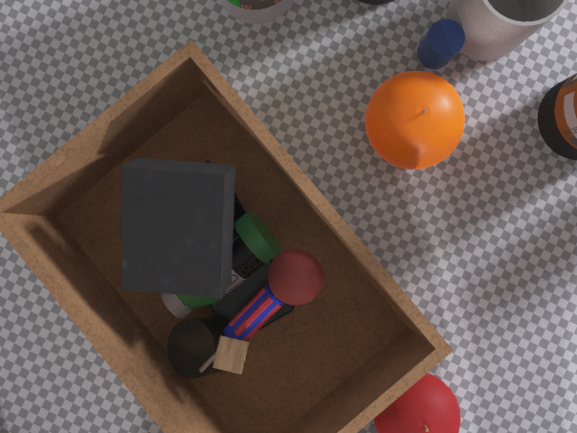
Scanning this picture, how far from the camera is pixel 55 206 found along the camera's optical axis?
582 mm

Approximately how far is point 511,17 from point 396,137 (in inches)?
7.08

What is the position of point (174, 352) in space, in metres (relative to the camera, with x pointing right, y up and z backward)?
(-0.096, -0.114, -0.569)

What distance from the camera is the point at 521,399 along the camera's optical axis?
61.0 cm

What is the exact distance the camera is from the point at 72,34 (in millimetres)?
619

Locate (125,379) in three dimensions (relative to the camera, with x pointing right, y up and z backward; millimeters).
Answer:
(-119, -119, -492)

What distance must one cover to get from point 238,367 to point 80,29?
0.34 metres

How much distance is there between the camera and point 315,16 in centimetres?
61.9

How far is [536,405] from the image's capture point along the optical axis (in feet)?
2.00

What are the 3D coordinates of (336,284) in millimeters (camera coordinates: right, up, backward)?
(43, -61, -610)

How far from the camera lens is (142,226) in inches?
19.24

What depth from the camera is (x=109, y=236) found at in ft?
2.01

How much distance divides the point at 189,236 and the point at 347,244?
0.381ft

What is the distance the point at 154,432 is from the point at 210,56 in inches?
13.66

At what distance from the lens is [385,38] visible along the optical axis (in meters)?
0.62

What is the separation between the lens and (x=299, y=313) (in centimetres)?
61.0
